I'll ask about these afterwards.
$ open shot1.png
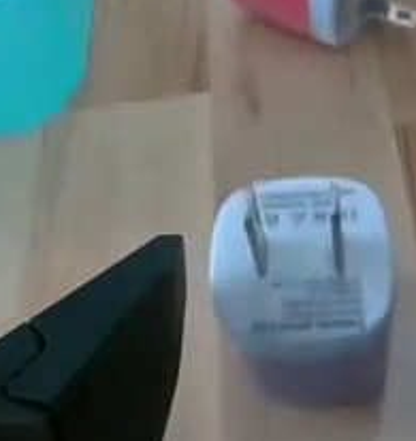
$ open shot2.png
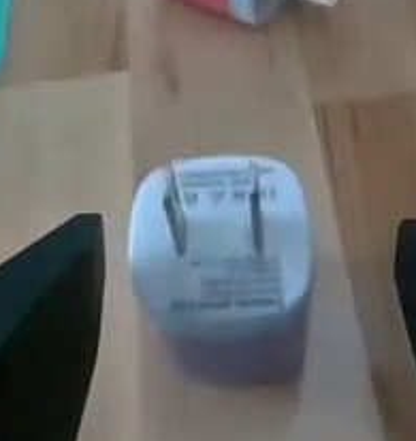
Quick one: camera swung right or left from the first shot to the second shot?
right

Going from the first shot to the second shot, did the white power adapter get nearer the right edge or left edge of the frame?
left edge

